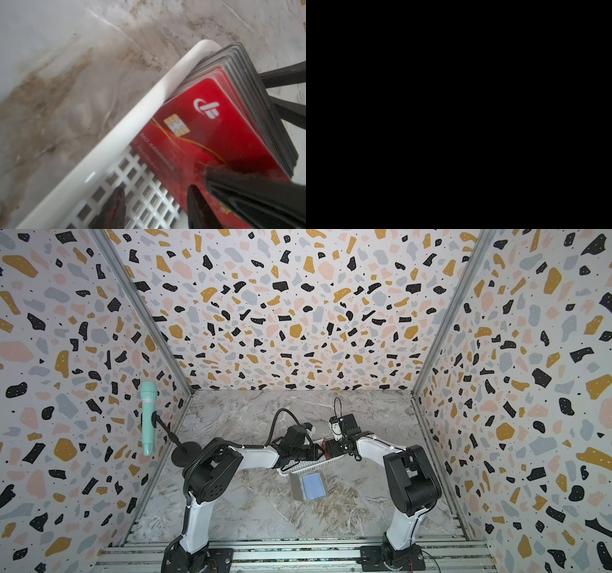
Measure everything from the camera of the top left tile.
(1) does the gripper's pointing line pass within 20 millimetres of the credit cards located at (207, 139)
Format: JSON
Solution: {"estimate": false}
(2) How far is the credit cards located at (207, 139) from me, looking through this camera in mm? Format: JSON
Solution: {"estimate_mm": 81}
